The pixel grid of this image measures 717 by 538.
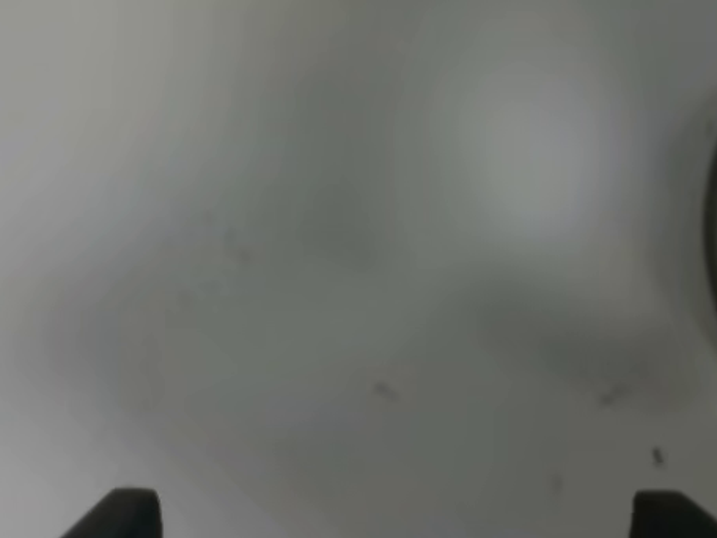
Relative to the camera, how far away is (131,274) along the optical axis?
22.0 cm

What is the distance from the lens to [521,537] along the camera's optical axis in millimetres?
175

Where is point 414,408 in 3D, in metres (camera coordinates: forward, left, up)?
(0.187, -0.011, -0.028)

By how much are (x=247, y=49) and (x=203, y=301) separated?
0.191 feet

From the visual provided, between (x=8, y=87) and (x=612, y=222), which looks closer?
(x=612, y=222)

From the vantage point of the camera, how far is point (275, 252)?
20.7 cm

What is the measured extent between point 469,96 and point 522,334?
0.165ft

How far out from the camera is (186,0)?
0.228 meters

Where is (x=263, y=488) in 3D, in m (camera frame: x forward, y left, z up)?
(0.196, 0.020, -0.045)

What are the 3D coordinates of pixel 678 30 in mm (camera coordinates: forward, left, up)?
(182, -60, 45)

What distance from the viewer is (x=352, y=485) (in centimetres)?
18.9

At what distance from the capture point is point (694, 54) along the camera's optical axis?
0.590 ft

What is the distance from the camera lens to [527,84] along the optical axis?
0.191 metres

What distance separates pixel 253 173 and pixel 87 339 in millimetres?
55

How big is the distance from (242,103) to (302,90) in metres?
0.015

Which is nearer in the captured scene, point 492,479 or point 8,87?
point 492,479

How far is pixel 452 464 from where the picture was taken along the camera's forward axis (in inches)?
7.17

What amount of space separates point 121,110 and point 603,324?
12.4cm

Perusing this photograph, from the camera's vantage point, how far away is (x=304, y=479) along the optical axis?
19.4 cm
